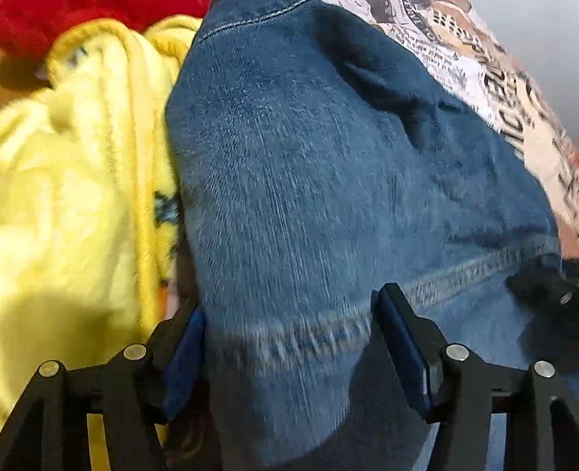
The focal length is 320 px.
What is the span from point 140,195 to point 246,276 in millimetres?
78

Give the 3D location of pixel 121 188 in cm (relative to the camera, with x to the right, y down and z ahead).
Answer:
(-8.5, -2.2, 14.2)

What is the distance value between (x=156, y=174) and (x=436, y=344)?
5.77 inches

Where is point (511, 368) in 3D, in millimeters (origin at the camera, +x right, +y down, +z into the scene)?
(64, 40, 69)

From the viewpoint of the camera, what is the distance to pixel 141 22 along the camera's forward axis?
26.0cm

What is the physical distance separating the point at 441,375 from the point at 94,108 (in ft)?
0.701

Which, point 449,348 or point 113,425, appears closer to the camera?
point 113,425

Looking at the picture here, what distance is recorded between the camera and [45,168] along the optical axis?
0.120 metres

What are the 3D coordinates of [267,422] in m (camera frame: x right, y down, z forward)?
(-0.008, 0.064, 0.093)

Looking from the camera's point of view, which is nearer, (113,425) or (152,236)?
(113,425)

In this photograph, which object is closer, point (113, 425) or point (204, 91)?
point (113, 425)

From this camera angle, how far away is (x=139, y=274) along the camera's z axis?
140mm

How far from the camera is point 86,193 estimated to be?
4.97 inches

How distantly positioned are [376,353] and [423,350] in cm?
3.0

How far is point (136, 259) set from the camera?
0.465 feet

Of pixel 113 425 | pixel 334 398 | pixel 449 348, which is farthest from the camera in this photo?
pixel 334 398

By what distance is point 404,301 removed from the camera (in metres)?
0.103

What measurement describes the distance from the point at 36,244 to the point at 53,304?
0.027 m

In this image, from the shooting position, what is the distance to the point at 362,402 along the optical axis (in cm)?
10.0

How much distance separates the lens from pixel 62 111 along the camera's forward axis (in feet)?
0.492

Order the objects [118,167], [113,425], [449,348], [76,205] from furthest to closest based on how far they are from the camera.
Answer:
1. [118,167]
2. [76,205]
3. [449,348]
4. [113,425]

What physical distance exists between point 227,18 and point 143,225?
0.399ft

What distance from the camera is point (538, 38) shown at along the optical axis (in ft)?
3.211
